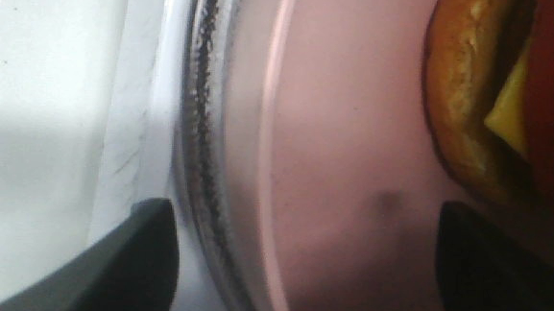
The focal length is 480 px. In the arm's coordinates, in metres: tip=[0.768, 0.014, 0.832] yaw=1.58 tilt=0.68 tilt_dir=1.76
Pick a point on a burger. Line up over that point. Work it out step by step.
Burger: at (523, 61)
Spot straight below the gripper: (265, 209)
Offset right in the picture ≈ 0.065 m
Offset up in the picture ≈ 0.040 m
Picture right, in the arm's axes = (cos(yaw), sin(yaw)) = (cos(1.58), sin(1.58)) = (-0.009, 1.000)
Picture up, in the arm's axes = (-sin(yaw), cos(yaw)) = (-1.000, -0.009)
Move = offset right * picture right + offset up * picture up = 0.065 * (-0.009, 1.000) + 0.040 * (-1.000, -0.009) = (-0.041, 0.065) m
Goal = tip + move = (0.768, 0.014) + (-0.041, 0.065) = (0.727, 0.079) m
Distance to move = sqrt((-0.041)^2 + 0.065^2) = 0.077 m
Lined up before moving (within 0.02 m)? 0.077 >= 0.02, so no
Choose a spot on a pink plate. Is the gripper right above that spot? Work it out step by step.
Pink plate: at (336, 110)
Spot straight below the gripper: (265, 209)
Offset right in the picture ≈ 0.030 m
Offset up in the picture ≈ 0.023 m
Picture right, in the arm's axes = (cos(yaw), sin(yaw)) = (cos(1.58), sin(1.58)) = (-0.009, 1.000)
Picture up, in the arm's axes = (-sin(yaw), cos(yaw)) = (-1.000, -0.009)
Move = offset right * picture right + offset up * picture up = 0.030 * (-0.009, 1.000) + 0.023 * (-1.000, -0.009) = (-0.023, 0.030) m
Goal = tip + move = (0.768, 0.014) + (-0.023, 0.030) = (0.745, 0.044) m
Distance to move = sqrt((-0.023)^2 + 0.030^2) = 0.038 m
Lined up (within 0.02 m)? 0.038 >= 0.02, so no
